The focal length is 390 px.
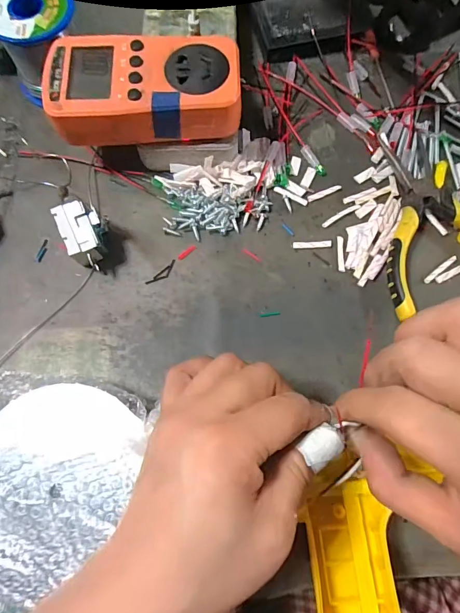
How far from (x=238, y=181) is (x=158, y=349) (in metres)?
0.138

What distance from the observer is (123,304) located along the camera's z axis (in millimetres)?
276

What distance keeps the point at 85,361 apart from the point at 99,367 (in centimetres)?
1.0

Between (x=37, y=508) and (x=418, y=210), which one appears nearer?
(x=37, y=508)

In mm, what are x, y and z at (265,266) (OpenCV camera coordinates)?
(26, -29, 283)

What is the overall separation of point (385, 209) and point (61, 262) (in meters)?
0.247

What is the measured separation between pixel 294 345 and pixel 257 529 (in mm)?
137

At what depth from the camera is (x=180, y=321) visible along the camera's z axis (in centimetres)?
27.1

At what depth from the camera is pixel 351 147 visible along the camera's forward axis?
31.5 cm

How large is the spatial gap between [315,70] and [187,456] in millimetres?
333

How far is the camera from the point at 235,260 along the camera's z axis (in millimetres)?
284

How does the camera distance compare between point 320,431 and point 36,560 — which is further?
point 36,560

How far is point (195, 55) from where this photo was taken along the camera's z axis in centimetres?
25.7

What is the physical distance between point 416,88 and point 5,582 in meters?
0.450

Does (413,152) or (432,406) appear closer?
(432,406)

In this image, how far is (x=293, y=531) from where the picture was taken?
15.6 centimetres

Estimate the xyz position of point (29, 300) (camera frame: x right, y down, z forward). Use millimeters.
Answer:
(-143, -4, 276)

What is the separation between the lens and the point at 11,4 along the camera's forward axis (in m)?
0.274

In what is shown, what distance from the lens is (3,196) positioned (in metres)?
0.301

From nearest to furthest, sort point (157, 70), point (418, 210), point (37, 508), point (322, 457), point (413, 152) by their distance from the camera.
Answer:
point (322, 457)
point (37, 508)
point (157, 70)
point (418, 210)
point (413, 152)

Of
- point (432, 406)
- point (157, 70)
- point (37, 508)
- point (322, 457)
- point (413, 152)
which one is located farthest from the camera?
point (413, 152)

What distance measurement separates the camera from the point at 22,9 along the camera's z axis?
27.4 cm

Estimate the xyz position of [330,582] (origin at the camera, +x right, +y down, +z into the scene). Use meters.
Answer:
(0.058, 0.159, 0.223)
